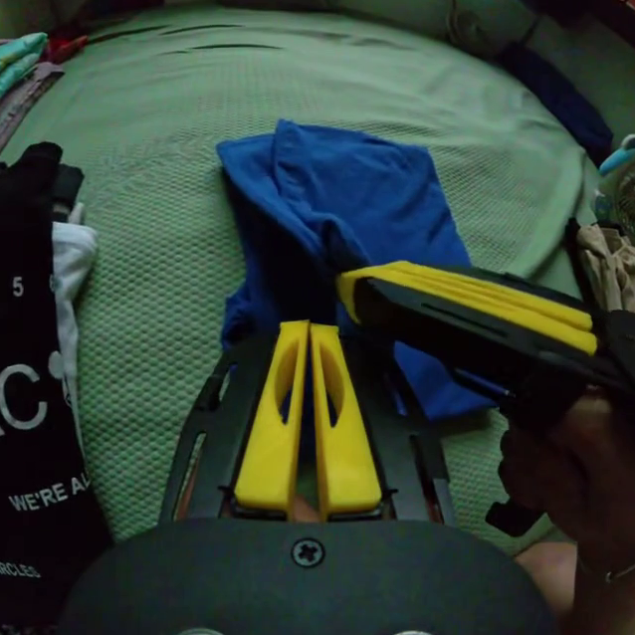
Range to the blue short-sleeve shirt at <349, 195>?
26.4 centimeters

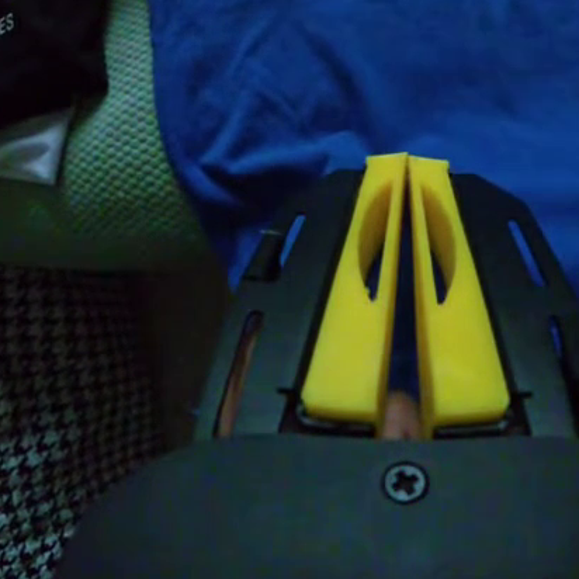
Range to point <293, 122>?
22.7 centimeters

